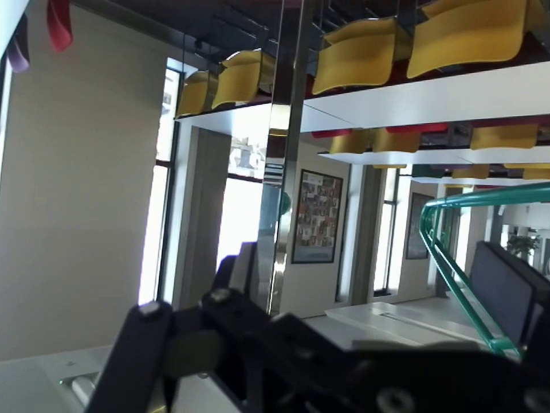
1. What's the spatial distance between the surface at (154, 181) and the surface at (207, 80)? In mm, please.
approximately 1321 mm
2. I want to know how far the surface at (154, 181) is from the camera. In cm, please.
approximately 395.4 cm
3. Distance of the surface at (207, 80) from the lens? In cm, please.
approximately 308.4 cm
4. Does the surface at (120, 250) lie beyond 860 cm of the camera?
no
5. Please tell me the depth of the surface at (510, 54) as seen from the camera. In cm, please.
approximately 144.4 cm
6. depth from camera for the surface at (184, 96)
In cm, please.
approximately 326.9 cm
